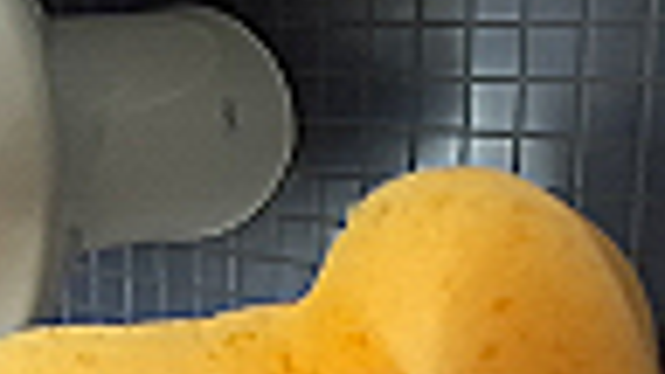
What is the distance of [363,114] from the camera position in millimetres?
623

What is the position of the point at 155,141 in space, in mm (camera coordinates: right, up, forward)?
(-147, 39, 523)

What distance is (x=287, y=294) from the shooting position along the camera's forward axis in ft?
2.286

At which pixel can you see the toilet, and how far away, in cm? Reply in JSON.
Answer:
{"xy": [169, 121], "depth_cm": 53.2}

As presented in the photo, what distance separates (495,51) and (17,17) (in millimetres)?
407

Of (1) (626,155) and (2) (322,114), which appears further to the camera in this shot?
(2) (322,114)

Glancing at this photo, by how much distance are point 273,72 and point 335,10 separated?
0.091m

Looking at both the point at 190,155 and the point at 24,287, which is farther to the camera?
the point at 190,155

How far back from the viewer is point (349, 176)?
0.641 metres

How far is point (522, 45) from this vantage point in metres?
0.541

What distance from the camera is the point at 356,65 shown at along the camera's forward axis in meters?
0.618

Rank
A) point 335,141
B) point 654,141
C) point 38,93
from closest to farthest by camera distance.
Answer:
point 38,93 < point 654,141 < point 335,141

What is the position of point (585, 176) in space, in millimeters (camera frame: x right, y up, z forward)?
(231, 9, 534)

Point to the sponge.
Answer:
[481,315]

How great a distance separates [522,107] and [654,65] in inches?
4.62

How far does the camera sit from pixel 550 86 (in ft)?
1.756

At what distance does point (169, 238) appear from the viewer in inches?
24.22

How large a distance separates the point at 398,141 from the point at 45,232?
0.386m

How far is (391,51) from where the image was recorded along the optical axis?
0.599 m
